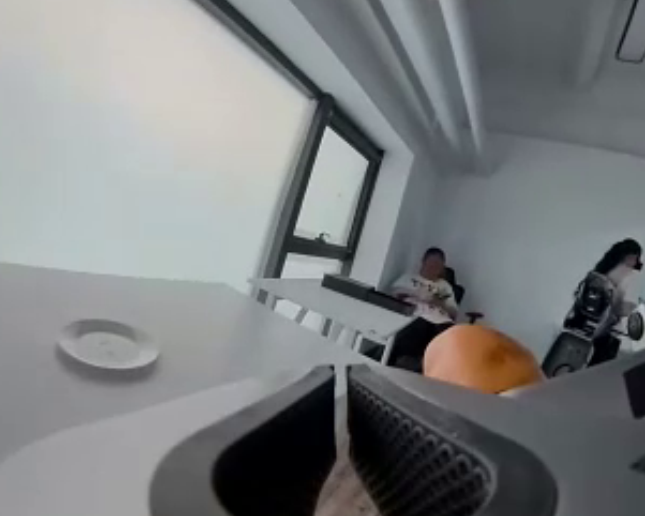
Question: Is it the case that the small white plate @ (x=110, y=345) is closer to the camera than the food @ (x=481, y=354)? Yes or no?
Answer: No.

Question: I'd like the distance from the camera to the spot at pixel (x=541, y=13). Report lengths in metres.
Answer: 1.875 m.

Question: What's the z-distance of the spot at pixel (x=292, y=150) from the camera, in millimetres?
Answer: 1733 mm.

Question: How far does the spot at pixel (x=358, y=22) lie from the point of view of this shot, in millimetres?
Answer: 1258 mm.

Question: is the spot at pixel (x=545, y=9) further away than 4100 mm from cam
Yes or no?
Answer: No.

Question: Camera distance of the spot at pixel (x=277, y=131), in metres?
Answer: 1.601 m.

